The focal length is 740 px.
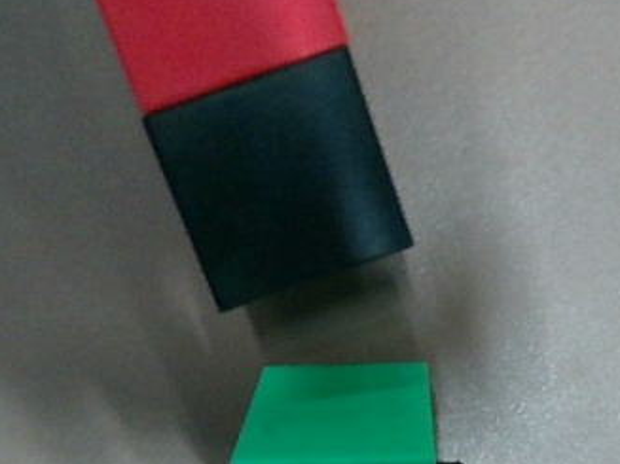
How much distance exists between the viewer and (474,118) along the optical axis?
6.04 inches

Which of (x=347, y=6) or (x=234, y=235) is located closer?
(x=234, y=235)

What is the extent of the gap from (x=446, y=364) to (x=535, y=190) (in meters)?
0.04

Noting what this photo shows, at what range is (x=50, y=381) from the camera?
0.550 ft

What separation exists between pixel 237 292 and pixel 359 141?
3.2 centimetres

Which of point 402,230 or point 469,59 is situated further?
point 469,59

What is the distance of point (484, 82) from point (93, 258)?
0.299 ft

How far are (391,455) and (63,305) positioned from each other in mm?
82

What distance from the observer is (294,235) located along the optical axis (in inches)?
4.69

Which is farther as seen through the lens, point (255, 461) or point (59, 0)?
point (59, 0)

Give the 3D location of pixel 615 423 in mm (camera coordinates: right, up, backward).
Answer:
(72, -45, -165)

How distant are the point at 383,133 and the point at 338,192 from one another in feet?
0.14

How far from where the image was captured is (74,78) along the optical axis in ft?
0.51

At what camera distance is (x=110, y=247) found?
0.16 metres

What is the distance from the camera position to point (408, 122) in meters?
0.15

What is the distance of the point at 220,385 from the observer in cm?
16.6

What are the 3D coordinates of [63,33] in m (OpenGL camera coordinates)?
(-0.049, 0.040, -0.154)

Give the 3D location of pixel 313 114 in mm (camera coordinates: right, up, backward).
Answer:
(1, 18, -116)

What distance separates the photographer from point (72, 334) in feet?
0.54

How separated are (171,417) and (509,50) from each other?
0.358 feet

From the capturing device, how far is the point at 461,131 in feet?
0.51
